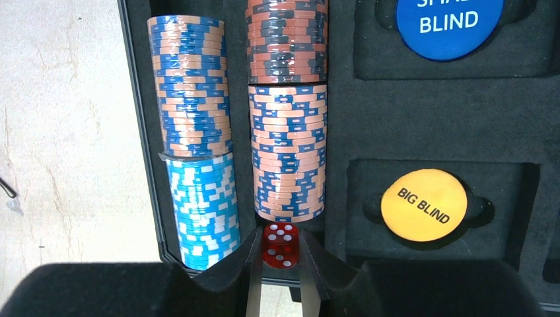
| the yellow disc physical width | 4.8 cm |
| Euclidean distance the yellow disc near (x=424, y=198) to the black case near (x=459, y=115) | 5.4 cm |
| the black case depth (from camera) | 13.5 cm |
